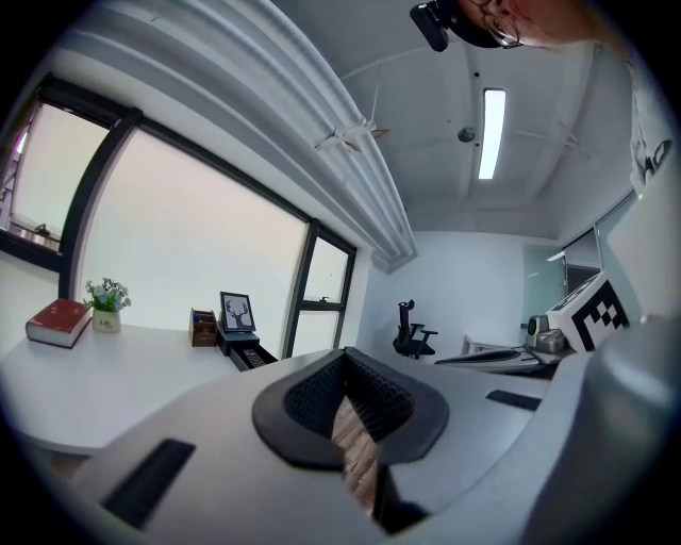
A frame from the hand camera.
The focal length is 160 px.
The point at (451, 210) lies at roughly 265 cm from the camera.
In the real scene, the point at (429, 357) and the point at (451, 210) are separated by 273 cm, point to point.
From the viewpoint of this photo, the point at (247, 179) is 98 cm away.
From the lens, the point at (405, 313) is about 225 cm away.
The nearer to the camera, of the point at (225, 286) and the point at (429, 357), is the point at (225, 286).
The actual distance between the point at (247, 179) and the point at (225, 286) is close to 80 cm.
